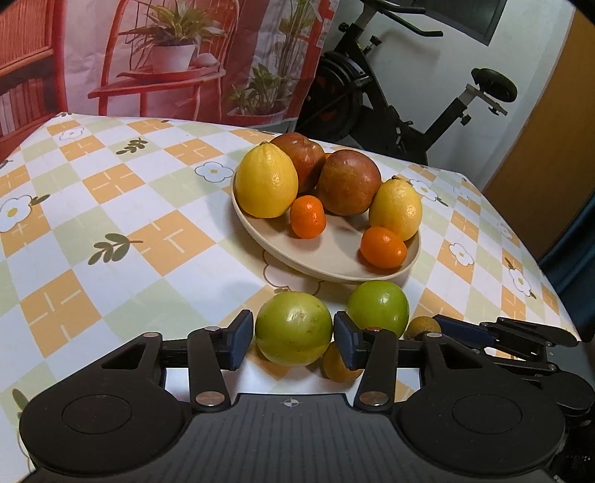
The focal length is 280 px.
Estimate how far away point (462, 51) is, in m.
0.90
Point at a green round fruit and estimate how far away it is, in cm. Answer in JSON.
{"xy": [294, 324], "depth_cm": 14.6}
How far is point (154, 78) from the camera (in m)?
0.60
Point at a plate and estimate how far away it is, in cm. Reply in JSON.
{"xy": [331, 257], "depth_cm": 24.9}
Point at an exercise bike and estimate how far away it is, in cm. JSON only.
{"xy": [333, 113], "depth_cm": 124.1}
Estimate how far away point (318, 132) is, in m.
1.35
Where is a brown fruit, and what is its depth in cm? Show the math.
Location: (350, 180)
Opposite edges: (322, 170), (373, 196)
Apparent size = sqrt((373 - 322)**2 + (196 - 170)**2) = 57 px
Actual size ~ 5.5 cm
Distance = focal length * actual size / apparent size = 280 * 5.5 / 57 = 27.0 cm
